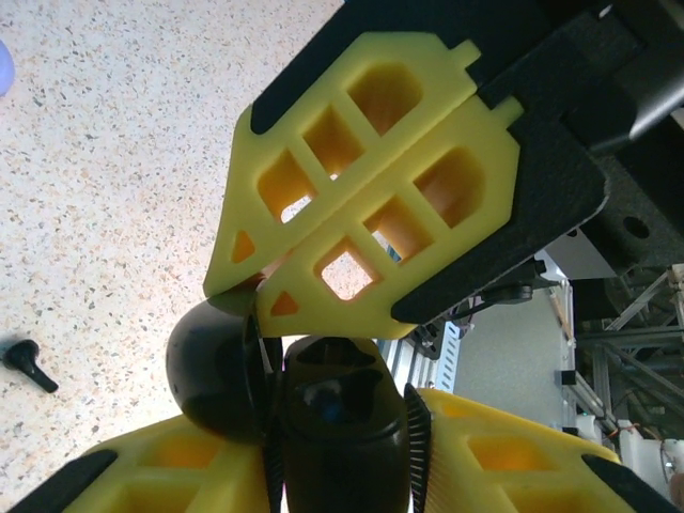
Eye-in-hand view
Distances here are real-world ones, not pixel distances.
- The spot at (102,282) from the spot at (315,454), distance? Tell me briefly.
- It's about 0.243 meters.
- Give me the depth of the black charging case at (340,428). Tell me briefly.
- Close to 0.065 meters.
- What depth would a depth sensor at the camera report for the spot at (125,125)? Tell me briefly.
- Looks like 0.289 meters.
